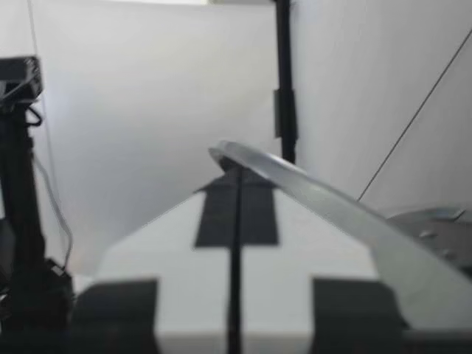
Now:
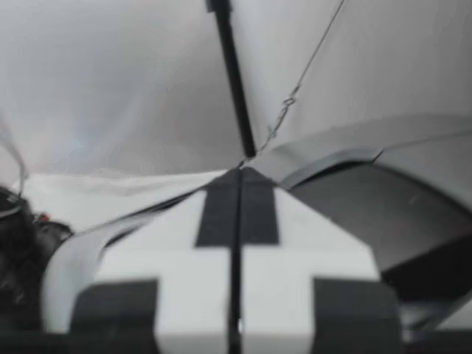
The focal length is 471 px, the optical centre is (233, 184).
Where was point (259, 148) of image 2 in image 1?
hidden
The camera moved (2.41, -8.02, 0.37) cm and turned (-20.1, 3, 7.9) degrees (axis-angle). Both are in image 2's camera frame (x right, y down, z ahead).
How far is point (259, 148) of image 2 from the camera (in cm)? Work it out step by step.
Match in image 1: hidden, so can't triangulate
Depth ≈ 82.8 cm
